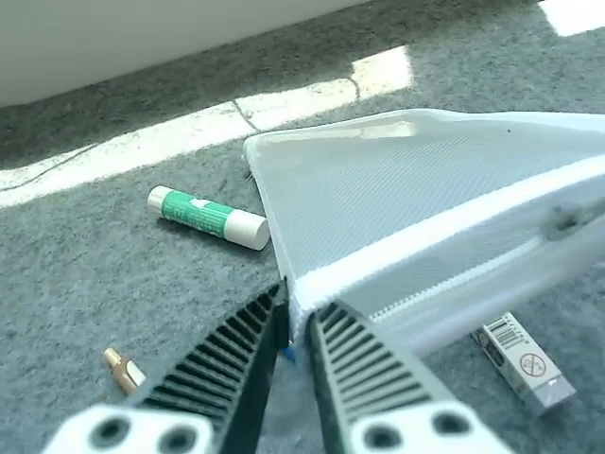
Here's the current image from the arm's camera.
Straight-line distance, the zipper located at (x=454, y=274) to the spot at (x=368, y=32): 34.7 centimeters.
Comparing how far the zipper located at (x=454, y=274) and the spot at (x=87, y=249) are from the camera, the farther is the spot at (x=87, y=249).
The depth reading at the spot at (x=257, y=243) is 24.5 centimeters.
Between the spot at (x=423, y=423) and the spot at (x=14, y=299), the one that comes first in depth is the spot at (x=423, y=423).
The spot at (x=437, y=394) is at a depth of 7.9 centimeters.
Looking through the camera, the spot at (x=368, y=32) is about 40.4 centimeters away.
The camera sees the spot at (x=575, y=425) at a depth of 17.9 centimeters.
